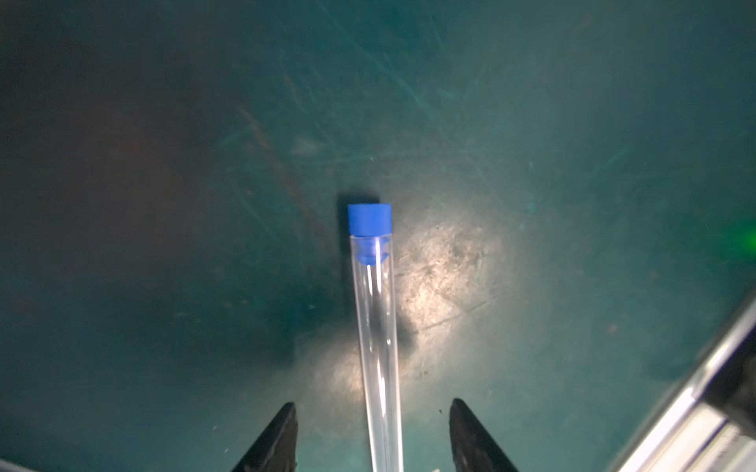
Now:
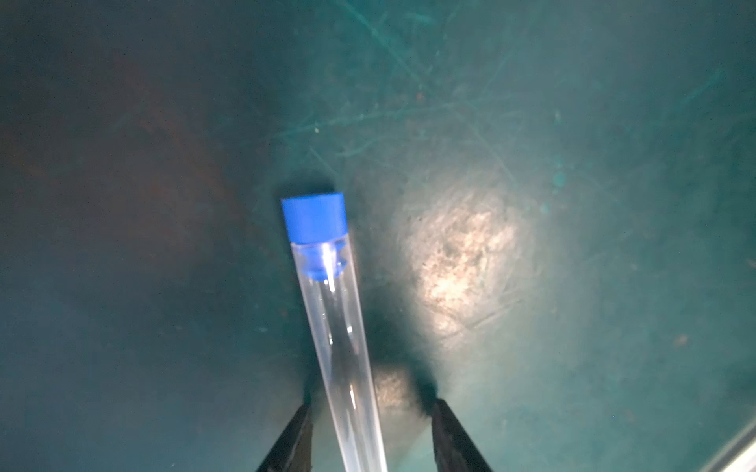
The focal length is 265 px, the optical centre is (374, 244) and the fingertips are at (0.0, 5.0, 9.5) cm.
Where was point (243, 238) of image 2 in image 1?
[308, 232]
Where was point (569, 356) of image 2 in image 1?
[538, 338]
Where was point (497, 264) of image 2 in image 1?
[489, 264]
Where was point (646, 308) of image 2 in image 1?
[588, 304]
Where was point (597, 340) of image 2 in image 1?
[556, 326]
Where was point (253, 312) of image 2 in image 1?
[306, 292]
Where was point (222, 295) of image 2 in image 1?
[283, 276]
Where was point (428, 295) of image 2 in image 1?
[440, 285]
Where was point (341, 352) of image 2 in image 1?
[379, 326]
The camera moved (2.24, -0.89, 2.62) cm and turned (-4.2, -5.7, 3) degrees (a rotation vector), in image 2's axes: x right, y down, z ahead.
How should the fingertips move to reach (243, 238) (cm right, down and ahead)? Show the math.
Match in image 1: (308, 232)
Lens distortion: small
With the camera's turn undone = (308, 232) rotated by (4.2, 5.7, -3) degrees = (334, 216)
Shift in x = 334 - 243 = 91 px
Pixels from centre = 334 - 374 = -40 px
Depth = (focal length × move right - pixels from centre × move ahead) / shift = (265 × 2.24 - (-40) × 2.62) / 91 = (593.6 - (-104.8)) / 91 = 698.4 / 91 = 7.7 cm
Right of the camera = (x - centre x) × depth / focal length = (243 - 374) × 7.7 / 265 = -3.8 cm
Down from the camera = (y - centre y) × depth / focal length = (238 - 244) × 7.7 / 265 = -0.2 cm
Offset = (right, down, depth) - fingertips = (-3.8, -0.2, 7.7) - (0.0, 5.0, 9.5) = (-3.8, -5.2, -1.8) cm
Between the fingers? no
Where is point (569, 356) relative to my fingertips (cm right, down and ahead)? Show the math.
Match in image 1: (538, 338)
Lens distortion: small
With the camera's turn undone = (538, 338) rotated by (4.2, 5.7, -3) degrees = (577, 313)
Shift in y = 313 - 356 = -43 px
Pixels from centre = 313 - 244 = 69 px
Depth = (focal length × move down - pixels from centre × move ahead) / shift = (265 × (-0.89) - 69 × 2.62) / (-43) = (-235.85 - 180.78) / (-43) = -416.63 / (-43) = 9.7 cm
Right of the camera ≈ 7.2 cm
Down from the camera ≈ 3.8 cm
Offset = (right, down, depth) - fingertips = (7.2, 3.8, 9.7) - (0.0, 5.0, 9.5) = (7.2, -1.2, 0.2) cm
Between the fingers? no
